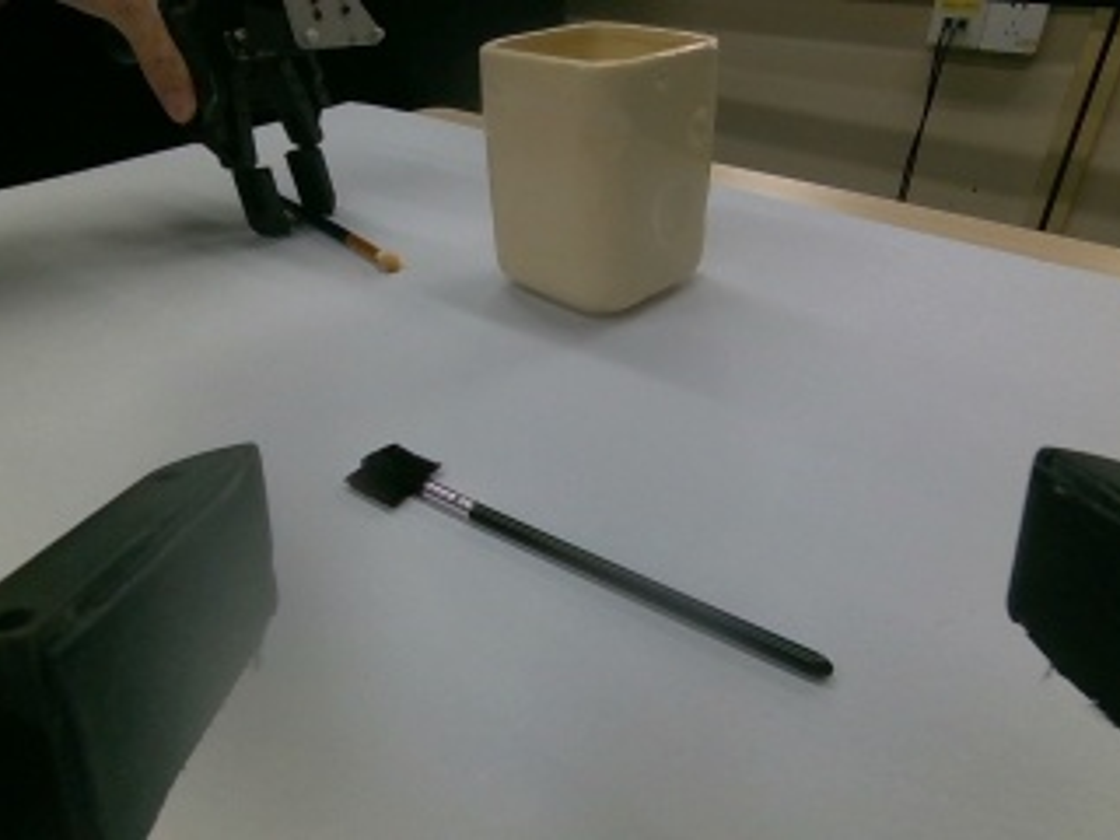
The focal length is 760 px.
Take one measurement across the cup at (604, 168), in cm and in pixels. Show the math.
Actual size: about 9.8 cm
Edge pixels: (488, 168), (708, 168)
Apparent size = 708 - 488 = 220 px
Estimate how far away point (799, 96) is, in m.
1.494
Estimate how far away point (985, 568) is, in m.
0.223
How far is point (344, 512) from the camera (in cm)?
24.9
